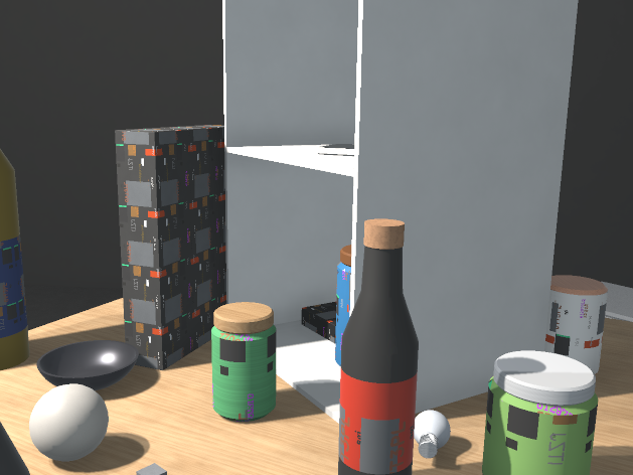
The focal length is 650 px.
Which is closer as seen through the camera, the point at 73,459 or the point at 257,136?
the point at 73,459

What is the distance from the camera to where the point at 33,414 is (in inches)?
22.08

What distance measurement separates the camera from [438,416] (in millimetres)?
601

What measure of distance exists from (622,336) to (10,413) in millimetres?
787

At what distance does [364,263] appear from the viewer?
0.487 meters

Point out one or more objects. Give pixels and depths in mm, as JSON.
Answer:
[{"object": "bottle", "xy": [378, 365], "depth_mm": 477}, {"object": "jar", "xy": [539, 418], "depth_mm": 499}, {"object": "can", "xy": [577, 319], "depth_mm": 749}]

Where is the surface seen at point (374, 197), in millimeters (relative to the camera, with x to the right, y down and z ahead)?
(54, -37, 597)

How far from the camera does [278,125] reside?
86.1 centimetres

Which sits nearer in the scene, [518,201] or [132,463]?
[132,463]

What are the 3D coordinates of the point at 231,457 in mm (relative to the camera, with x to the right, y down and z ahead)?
(-77, 201, 589)

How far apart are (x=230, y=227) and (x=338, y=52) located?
28.3 centimetres

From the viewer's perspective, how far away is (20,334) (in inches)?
30.81

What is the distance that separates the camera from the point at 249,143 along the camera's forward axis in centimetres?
84.4

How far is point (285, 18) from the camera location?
32.95 inches

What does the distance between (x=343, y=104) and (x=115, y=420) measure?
1.677ft

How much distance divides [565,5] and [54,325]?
2.527 ft

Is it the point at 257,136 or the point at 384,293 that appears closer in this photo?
the point at 384,293

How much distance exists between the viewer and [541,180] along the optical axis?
0.712 m
